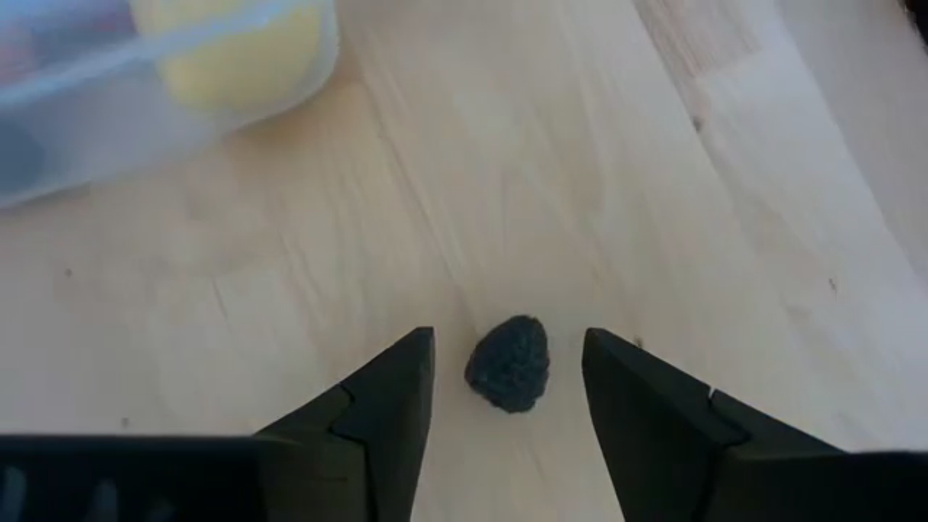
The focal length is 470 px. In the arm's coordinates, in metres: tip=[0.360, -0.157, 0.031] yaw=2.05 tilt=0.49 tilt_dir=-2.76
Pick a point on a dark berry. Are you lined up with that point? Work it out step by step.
Dark berry: at (511, 361)
Spot straight below the gripper: (499, 343)
Error right in the picture ≈ 0.003 m
Error up in the picture ≈ -0.005 m
Picture right, in the arm's axes = (cos(yaw), sin(yaw)) = (cos(2.05), sin(2.05)) = (-0.461, 0.887)
Picture up, in the arm's axes = (-sin(yaw), cos(yaw)) = (-0.887, -0.461)
Move = error right × picture right + error up × picture up = 0.003 × (-0.461, 0.887) + (-0.005) × (-0.887, -0.461) = (0.003, 0.005) m
New position = tip + move = (0.360, -0.157) + (0.003, 0.005) = (0.363, -0.152) m
Length of the move = √(0.003² + 0.005²) = 0.006 m
Lined up (within 0.02 m)? 0.006 < 0.02, so yes
